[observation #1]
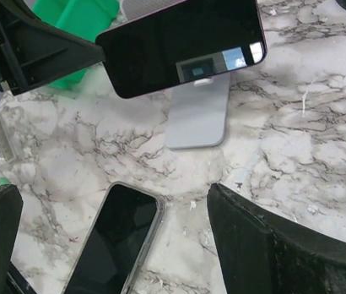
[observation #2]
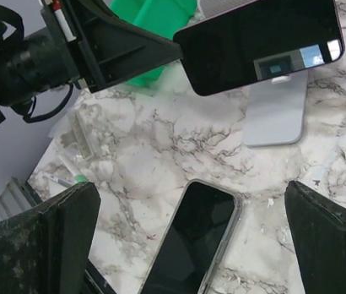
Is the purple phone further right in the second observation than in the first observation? yes
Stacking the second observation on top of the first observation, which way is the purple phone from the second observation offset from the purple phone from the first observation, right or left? right
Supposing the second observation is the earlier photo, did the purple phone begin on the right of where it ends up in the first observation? yes
